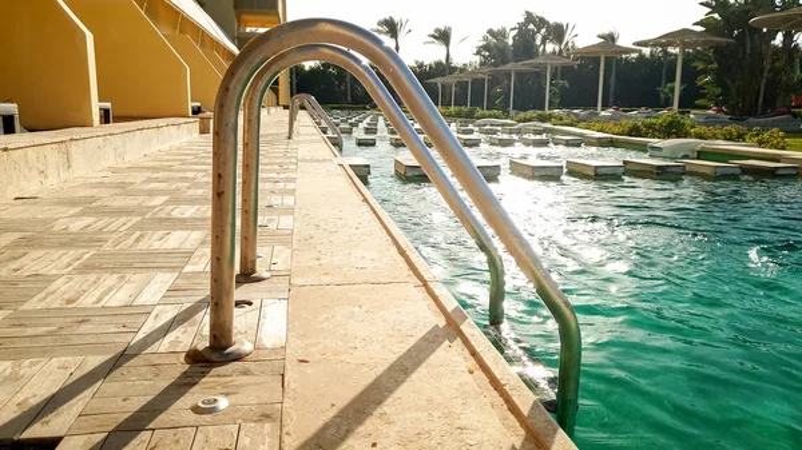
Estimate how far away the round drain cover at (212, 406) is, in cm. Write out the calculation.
Edge pixels: (190, 409), (228, 401)
Actual size: about 10.7 cm
Apparent size = sqrt((228 - 190)^2 + (409 - 401)^2) = 39 px
Focal length: about 570 px
Depth = focal length * actual size / apparent size = 570 * 10.7 / 39 = 156.4 cm
